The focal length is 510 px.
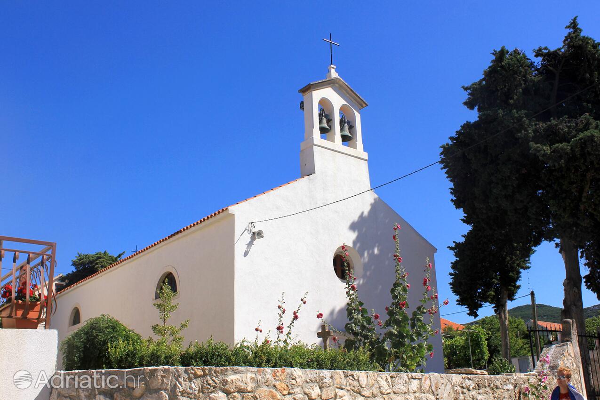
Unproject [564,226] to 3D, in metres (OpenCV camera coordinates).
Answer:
(7.17, 0.71, 13.72)

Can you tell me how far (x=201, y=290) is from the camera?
1269 cm

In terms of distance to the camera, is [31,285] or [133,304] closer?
[31,285]

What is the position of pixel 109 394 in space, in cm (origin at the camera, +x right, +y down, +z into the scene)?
(-227, 232, 603)

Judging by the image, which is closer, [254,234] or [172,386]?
[172,386]

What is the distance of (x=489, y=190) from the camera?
1538 centimetres

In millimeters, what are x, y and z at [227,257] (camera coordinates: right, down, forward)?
(-1735, 1371, 12031)

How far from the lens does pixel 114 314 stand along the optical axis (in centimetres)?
1648

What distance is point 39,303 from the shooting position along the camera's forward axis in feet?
20.4

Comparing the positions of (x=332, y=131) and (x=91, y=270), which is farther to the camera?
(x=91, y=270)

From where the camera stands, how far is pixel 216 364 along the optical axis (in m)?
6.97

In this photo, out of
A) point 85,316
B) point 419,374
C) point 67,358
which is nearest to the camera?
point 419,374

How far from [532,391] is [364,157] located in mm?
8251

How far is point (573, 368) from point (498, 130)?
23.1ft

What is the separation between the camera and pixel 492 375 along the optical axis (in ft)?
30.8

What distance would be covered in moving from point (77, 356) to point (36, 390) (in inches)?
201

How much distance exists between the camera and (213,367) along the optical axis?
6.04 m

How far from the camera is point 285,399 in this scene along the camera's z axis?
6.47 meters

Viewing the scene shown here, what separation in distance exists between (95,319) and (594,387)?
11.8 metres

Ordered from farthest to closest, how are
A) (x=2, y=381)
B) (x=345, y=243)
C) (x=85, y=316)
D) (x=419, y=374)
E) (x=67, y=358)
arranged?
(x=85, y=316), (x=345, y=243), (x=67, y=358), (x=419, y=374), (x=2, y=381)

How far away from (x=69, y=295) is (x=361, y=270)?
12498 mm

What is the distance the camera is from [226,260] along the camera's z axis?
39.5 ft

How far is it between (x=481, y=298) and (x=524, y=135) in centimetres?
581
